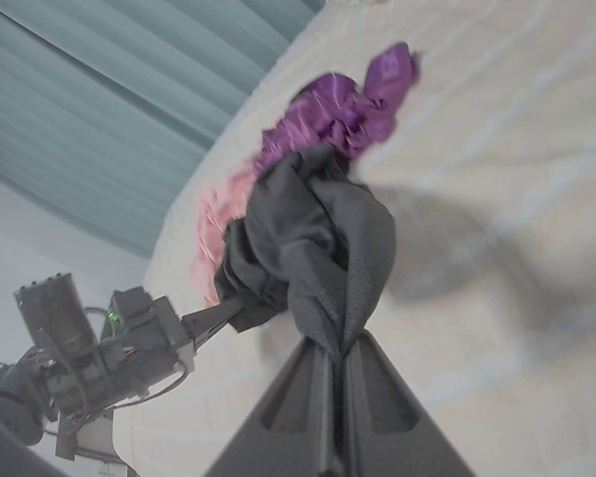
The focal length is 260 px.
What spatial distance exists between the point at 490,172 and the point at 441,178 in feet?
0.14

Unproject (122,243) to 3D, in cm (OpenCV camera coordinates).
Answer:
(-187.5, 10.5, 259.8)

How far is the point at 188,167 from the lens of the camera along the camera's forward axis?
6.143 ft

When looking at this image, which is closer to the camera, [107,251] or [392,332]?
[392,332]

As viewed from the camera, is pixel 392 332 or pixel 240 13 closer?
pixel 392 332

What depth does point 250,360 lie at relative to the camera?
1.126 feet

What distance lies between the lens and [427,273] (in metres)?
0.19

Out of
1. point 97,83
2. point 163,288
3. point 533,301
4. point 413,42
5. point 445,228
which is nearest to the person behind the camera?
point 533,301

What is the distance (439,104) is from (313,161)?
14.7cm

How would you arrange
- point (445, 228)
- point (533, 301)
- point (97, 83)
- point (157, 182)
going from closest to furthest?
point (533, 301)
point (445, 228)
point (97, 83)
point (157, 182)

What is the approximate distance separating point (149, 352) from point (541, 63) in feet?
1.41

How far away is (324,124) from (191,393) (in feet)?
1.70

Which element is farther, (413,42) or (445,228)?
(413,42)

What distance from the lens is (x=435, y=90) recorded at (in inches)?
9.27

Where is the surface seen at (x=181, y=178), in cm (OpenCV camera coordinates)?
(-91.6, -43.7, 195.9)

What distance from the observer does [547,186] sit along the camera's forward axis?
0.13 m

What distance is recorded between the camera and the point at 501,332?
133mm

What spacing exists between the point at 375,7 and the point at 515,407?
26.32 inches

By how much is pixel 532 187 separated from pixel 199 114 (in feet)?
5.84

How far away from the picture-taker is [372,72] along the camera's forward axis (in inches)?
11.20

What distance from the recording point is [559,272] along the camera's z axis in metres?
0.11

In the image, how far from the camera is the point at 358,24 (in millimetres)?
461

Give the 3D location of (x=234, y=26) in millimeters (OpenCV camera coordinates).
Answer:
(-376, -1101, 1124)
